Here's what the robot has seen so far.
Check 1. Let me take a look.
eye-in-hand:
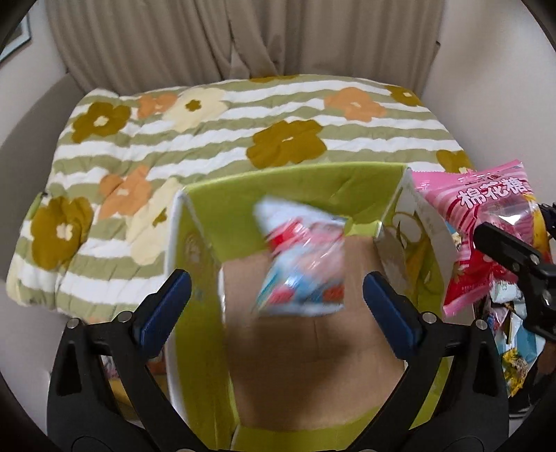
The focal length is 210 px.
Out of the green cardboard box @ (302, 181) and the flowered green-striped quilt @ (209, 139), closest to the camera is the green cardboard box.
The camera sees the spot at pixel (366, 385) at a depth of 0.186 meters.
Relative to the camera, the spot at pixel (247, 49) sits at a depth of 0.819 meters.
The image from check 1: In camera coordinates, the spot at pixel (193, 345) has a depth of 0.142 meters.
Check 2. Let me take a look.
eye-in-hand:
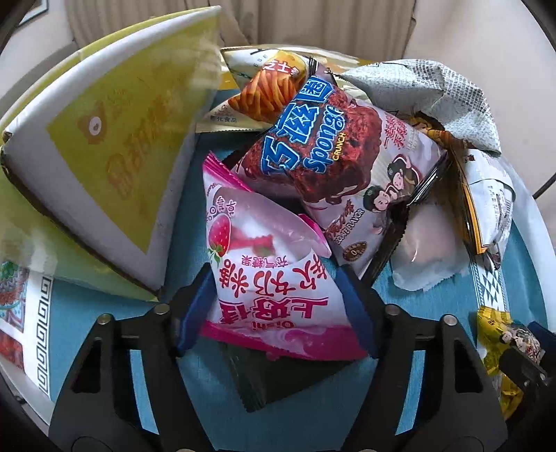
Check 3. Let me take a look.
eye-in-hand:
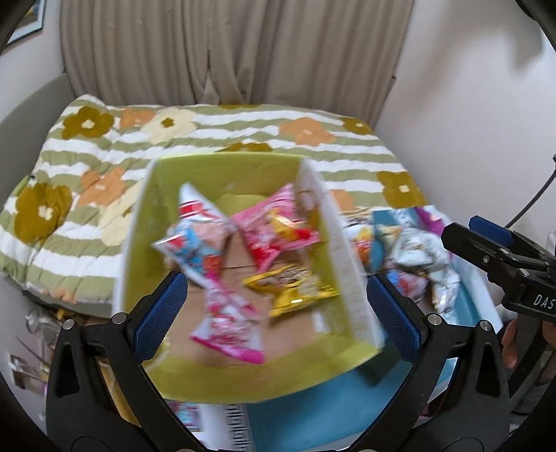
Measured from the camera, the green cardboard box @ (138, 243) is 0.212 meters away.
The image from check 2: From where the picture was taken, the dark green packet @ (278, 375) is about 0.088 meters away.
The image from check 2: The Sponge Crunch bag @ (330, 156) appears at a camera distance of 0.095 meters.
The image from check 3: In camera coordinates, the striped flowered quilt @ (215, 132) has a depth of 0.908 meters.
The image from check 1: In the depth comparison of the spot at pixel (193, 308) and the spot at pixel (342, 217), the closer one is the spot at pixel (193, 308).
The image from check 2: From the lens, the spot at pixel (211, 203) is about 0.106 meters away.
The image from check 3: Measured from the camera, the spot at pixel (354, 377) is 0.235 meters away.
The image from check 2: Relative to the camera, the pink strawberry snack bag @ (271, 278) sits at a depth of 0.085 meters.
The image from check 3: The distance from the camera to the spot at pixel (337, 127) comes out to 1.121 meters.
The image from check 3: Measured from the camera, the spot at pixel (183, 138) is 0.838 meters away.
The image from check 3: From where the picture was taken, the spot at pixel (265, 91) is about 1.172 meters away.
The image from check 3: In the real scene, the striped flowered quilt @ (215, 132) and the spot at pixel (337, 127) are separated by 0.674 meters, point to point.
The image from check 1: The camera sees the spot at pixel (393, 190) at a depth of 0.233 meters.
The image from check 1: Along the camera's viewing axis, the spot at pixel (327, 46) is 0.855 meters out.
